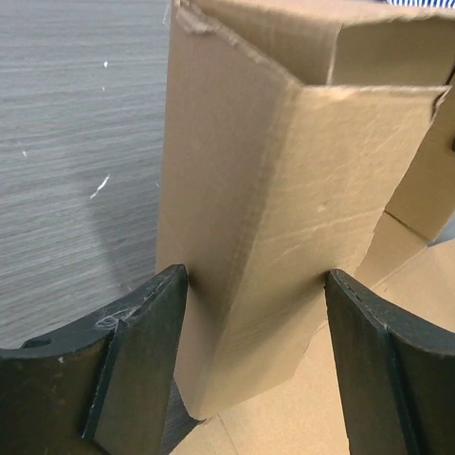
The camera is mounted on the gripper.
what sideways move puts the gripper in line with the cardboard @ 305,103? [inches] Return JSON. Count right as positive.
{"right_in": 0.5}
